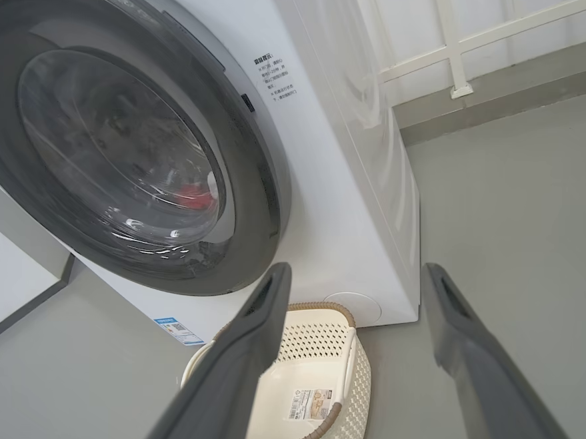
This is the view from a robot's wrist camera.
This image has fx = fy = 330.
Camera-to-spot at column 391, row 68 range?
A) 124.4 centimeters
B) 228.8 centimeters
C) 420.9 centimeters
A) 124.4 centimeters
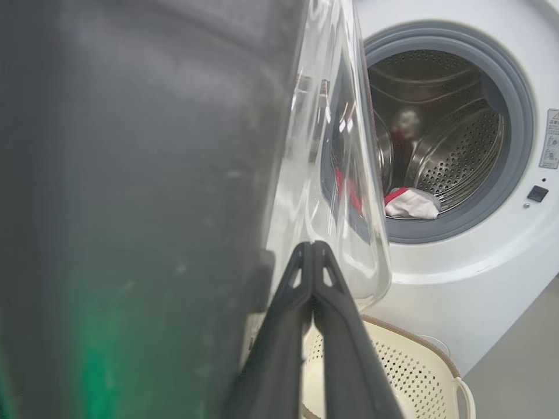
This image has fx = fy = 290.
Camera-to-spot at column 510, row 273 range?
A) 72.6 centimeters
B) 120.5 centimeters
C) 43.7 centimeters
C) 43.7 centimeters
